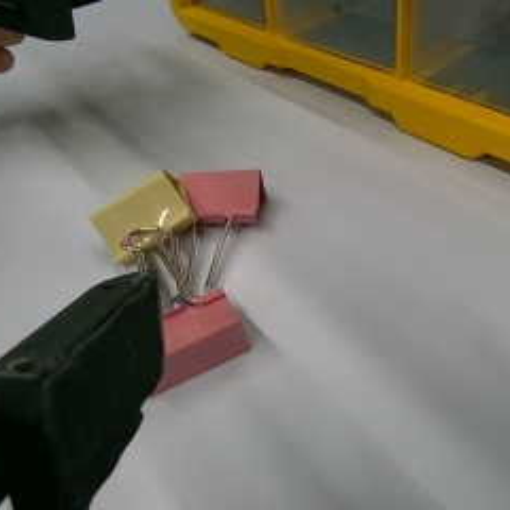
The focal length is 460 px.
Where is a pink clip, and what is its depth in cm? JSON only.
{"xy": [205, 334], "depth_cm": 16.5}
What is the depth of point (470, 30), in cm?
22.4
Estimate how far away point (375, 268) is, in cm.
20.1
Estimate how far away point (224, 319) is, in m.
0.169
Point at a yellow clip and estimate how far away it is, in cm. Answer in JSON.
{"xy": [154, 207], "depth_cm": 21.2}
